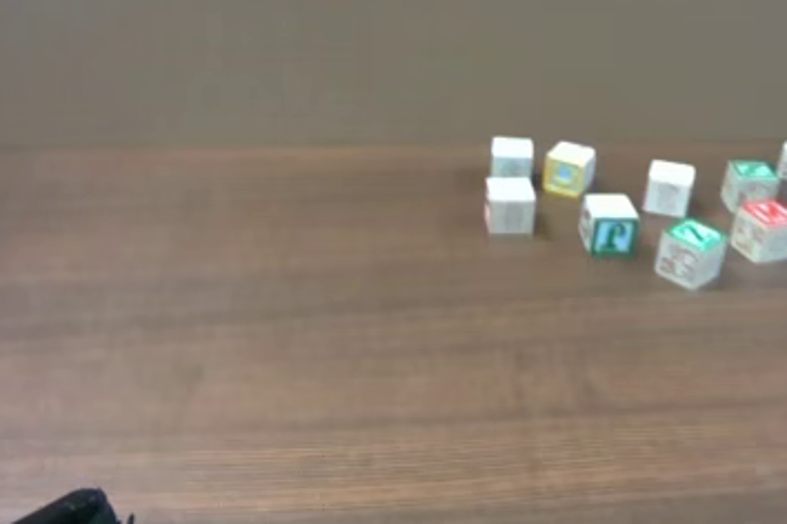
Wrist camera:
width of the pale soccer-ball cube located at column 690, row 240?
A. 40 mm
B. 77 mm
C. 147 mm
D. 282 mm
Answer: A
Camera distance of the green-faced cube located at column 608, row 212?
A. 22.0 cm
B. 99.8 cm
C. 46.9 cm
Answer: C
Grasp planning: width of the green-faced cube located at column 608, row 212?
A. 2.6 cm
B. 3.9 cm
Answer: B
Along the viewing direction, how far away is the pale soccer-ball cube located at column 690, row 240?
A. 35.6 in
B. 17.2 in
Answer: B
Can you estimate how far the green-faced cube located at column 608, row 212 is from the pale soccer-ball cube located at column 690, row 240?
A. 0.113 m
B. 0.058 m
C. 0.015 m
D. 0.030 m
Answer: B
